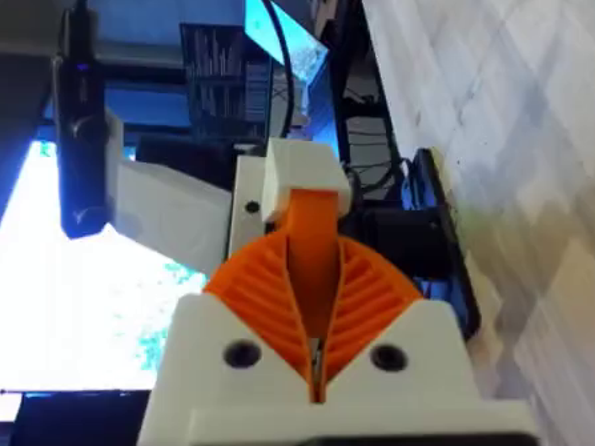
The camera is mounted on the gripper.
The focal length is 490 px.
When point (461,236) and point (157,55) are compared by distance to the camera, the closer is point (461,236).
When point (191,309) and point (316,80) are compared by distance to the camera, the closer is point (191,309).
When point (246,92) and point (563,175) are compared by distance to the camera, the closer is point (563,175).
